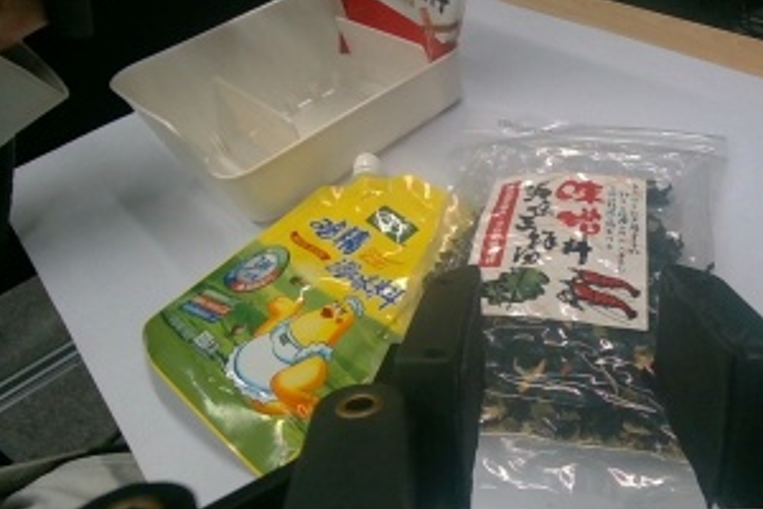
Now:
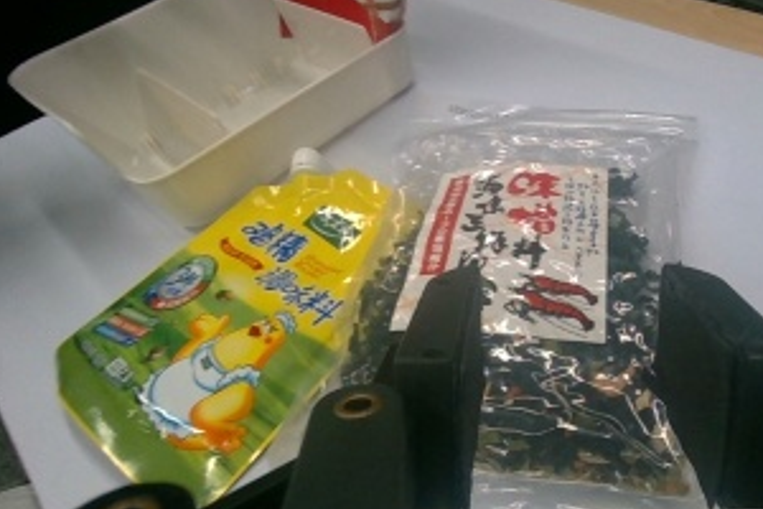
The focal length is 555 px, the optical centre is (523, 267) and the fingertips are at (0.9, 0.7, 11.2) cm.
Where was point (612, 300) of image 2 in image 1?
[652, 294]
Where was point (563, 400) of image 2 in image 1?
[610, 378]
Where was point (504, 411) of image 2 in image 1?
[558, 385]
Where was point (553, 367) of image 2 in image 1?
[601, 349]
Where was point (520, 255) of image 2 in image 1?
[569, 252]
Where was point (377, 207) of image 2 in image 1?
[431, 208]
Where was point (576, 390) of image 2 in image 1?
[622, 369]
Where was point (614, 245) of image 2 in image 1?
[652, 247]
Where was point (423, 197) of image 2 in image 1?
[478, 199]
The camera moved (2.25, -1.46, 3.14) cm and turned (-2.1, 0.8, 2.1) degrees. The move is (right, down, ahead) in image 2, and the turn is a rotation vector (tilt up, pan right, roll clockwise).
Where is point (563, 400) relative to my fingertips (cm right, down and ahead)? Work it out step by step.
Match in image 1: (610, 378)
Lens distortion: small
Corrected for the turn = (610, 378) rotated by (2.1, -0.8, -2.1) degrees = (605, 354)
Shift in y = 354 − 400 = -46 px
Pixels from centre = 354 − 267 = 87 px
Depth = (focal length × move down − pixels from centre × move ahead) ÷ shift = (555 × (-1.46) − 87 × 3.14) ÷ (-46) = (-810.3 − 273.18) ÷ (-46) = -1083.48 ÷ (-46) = 23.6 cm
Right of the camera = (x − centre x) × depth ÷ focal length = (563 − 523) × 23.6 ÷ 555 = 1.7 cm
Down from the camera = (y − centre y) × depth ÷ focal length = (400 − 267) × 23.6 ÷ 555 = 5.7 cm
Offset = (right, down, depth) − fingertips = (1.7, 5.7, 23.6) − (0.9, 0.7, 11.2) = (0.8, 5.0, 12.4) cm
Would closing now pinch that exact spot? no
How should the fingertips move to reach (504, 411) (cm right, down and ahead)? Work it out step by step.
Match in image 1: (558, 385)
Lens distortion: small
Corrected for the turn = (558, 385) rotated by (2.1, -0.8, -2.1) degrees = (554, 363)
Shift in x = 554 − 504 = 50 px
Pixels from centre = 554 − 523 = 31 px
Depth = (focal length × move right − pixels from centre × move ahead) ÷ shift = (555 × 2.25 − 31 × 3.14) ÷ 50 = (1248.75 − 97.34) ÷ 50 = 1151.41 ÷ 50 = 23.0 cm
Right of the camera = (x − centre x) × depth ÷ focal length = (504 − 523) × 23.0 ÷ 555 = -0.8 cm
Down from the camera = (y − centre y) × depth ÷ focal length = (411 − 267) × 23.0 ÷ 555 = 6.0 cm
Offset = (right, down, depth) − fingertips = (-0.8, 6.0, 23.0) − (0.9, 0.7, 11.2) = (-1.7, 5.3, 11.8) cm
Would closing now pinch that exact spot? no
